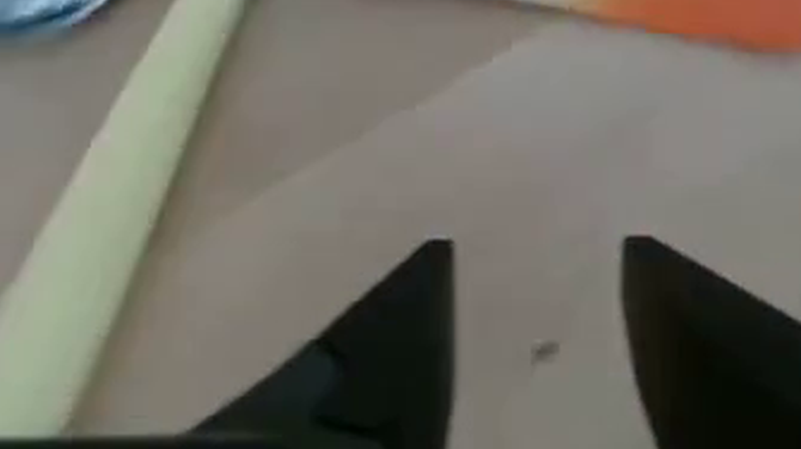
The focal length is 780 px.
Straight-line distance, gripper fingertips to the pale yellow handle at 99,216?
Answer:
0.086 m
